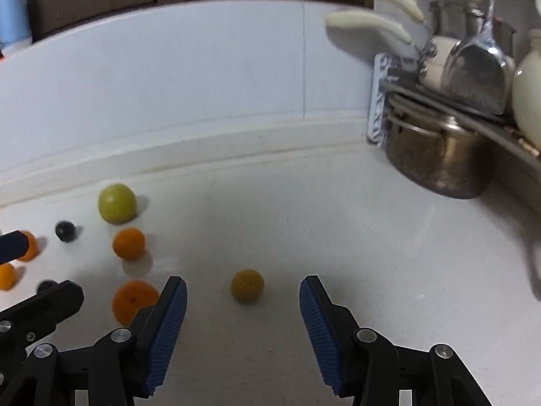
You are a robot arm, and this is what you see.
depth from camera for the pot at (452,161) The pot at (452,161) appears at a camera distance of 285 millimetres.
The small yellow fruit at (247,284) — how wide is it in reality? The span of the small yellow fruit at (247,284) from edge to edge is 25 millimetres.
